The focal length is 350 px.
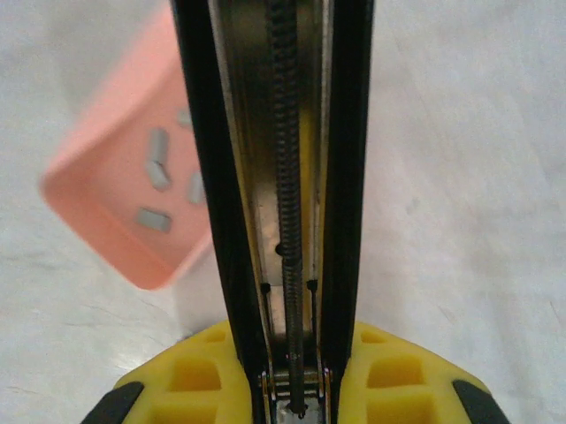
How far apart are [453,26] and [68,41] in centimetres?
31.9

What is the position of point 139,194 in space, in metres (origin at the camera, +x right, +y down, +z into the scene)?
(-0.114, -0.015, 0.284)

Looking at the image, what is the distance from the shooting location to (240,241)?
0.061 m

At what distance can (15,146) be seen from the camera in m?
0.309

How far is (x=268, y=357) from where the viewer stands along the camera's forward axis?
0.237ft

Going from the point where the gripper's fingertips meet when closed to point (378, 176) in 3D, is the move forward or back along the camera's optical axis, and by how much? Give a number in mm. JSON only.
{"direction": "forward", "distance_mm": 163}

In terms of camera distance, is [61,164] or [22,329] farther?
[22,329]

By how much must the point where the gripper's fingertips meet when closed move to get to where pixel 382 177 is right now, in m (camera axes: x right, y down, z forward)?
(0.075, -0.062, 0.162)

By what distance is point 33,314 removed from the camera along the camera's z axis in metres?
0.296

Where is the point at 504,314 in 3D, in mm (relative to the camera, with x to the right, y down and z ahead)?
(155, 69, 237)

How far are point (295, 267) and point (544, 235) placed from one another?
249 mm

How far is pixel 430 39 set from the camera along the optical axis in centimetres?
25.4

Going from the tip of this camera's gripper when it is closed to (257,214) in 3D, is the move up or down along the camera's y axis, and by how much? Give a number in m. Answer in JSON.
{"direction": "up", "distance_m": 0.035}

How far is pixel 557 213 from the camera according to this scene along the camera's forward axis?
23.5 centimetres

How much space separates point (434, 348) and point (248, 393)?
22.5cm

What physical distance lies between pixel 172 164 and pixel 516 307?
0.897 feet

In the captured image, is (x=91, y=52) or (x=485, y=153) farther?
(x=91, y=52)

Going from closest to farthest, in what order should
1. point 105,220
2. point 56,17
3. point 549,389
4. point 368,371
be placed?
point 368,371 → point 549,389 → point 105,220 → point 56,17

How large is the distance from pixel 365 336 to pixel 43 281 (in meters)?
0.313

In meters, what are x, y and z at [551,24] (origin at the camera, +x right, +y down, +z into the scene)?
(0.190, -0.132, 0.242)

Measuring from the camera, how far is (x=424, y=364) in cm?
6.5

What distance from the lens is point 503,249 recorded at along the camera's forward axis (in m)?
0.239

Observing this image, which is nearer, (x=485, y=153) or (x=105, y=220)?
(x=485, y=153)

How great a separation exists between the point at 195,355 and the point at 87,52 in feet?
1.060

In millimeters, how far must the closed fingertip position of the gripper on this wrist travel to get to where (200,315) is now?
195

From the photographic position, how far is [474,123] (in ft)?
0.808

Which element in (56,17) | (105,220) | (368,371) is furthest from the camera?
(56,17)
